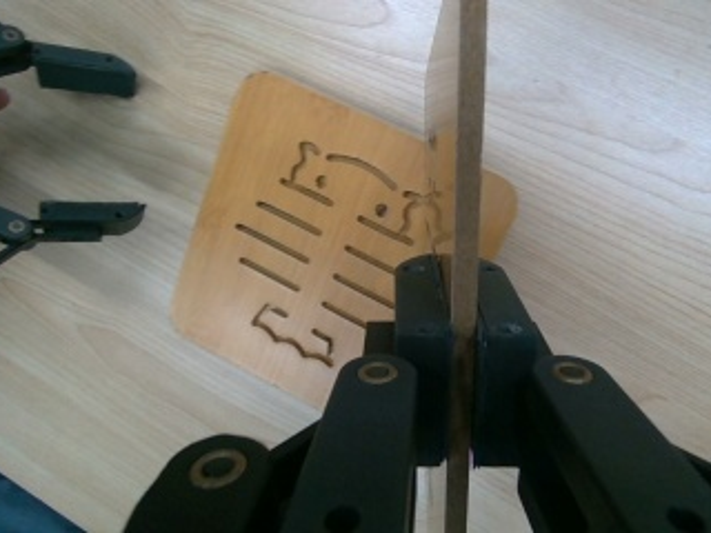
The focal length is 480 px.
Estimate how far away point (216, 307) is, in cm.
24.6
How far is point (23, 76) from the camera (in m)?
0.262
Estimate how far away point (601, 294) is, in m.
0.210
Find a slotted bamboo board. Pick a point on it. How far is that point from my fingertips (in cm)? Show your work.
Where the fingertips would meet: pixel (443, 294), depth: about 11.2 cm
Slotted bamboo board: pixel (323, 207), depth: about 22.4 cm
Ahead = object depth - fingertip depth = 22.4 - 11.2 = 11.2 cm
Right of the fingertips: about -4.7 cm
Down from the fingertips: about -3.4 cm
Distance = sqrt(ahead^2 + right^2 + down^2) = sqrt(11.2^2 + (-4.7)^2 + (-3.4)^2) = 12.6 cm
